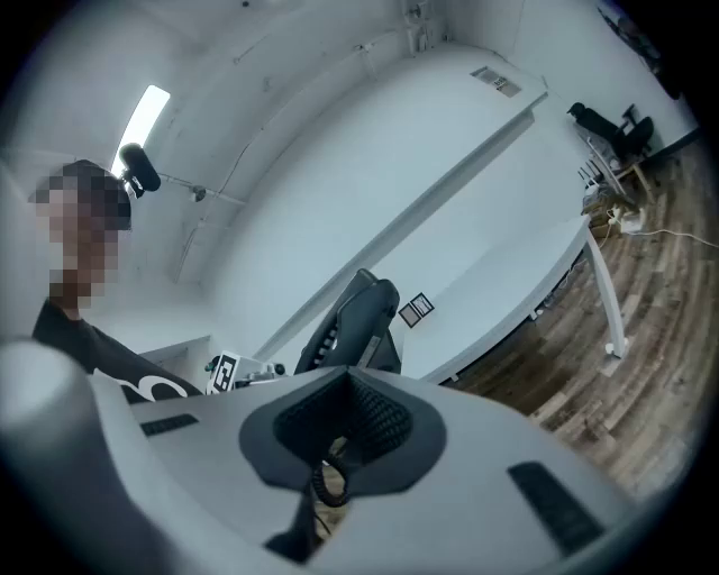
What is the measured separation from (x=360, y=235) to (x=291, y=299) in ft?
2.83

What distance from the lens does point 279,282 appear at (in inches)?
62.34

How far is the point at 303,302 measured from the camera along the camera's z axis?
1.51 meters

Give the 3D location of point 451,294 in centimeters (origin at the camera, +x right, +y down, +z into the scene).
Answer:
(63.4, 5.5, 103.1)

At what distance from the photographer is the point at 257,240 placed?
1.63 metres

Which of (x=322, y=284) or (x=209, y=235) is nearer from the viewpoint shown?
(x=322, y=284)

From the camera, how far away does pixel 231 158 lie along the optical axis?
48.56 inches

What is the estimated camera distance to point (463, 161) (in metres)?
1.04

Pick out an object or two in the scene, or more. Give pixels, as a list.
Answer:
- coiled cord (329, 482)

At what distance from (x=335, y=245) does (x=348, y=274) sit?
0.29 m

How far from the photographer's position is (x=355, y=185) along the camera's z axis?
51.05 inches

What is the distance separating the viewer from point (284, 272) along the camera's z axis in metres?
1.55

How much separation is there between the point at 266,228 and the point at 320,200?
25.81 inches

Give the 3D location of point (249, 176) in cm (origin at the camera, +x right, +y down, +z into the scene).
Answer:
(-113.9, -119.5, 148.4)

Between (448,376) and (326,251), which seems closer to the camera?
(448,376)

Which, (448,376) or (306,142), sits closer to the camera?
(448,376)

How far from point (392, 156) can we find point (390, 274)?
39.34 inches

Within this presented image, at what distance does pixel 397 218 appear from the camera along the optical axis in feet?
4.10
